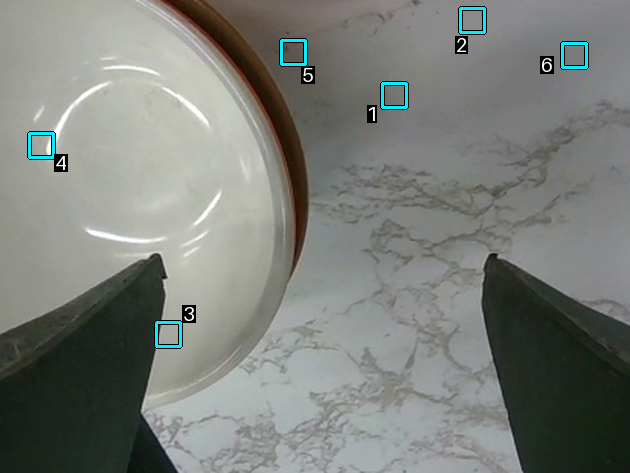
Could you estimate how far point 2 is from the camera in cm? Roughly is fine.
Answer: 19
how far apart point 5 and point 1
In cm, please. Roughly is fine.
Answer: 4
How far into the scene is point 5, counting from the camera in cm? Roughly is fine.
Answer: 20
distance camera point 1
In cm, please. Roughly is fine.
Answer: 20
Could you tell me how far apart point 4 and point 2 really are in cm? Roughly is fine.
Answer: 15
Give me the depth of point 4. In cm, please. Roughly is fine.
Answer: 20
